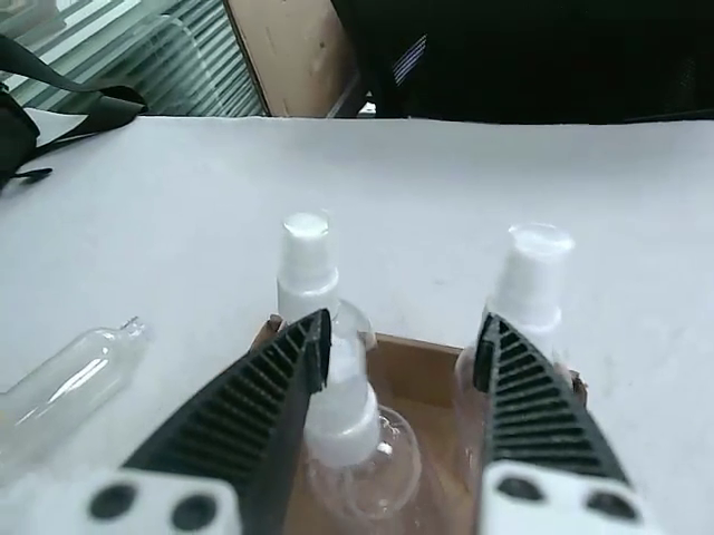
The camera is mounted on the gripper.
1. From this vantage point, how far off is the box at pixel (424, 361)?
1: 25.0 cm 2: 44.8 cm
1
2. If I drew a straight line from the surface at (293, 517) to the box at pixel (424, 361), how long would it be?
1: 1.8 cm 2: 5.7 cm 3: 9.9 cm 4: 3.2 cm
3
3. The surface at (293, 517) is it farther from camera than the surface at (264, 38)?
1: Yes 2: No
2
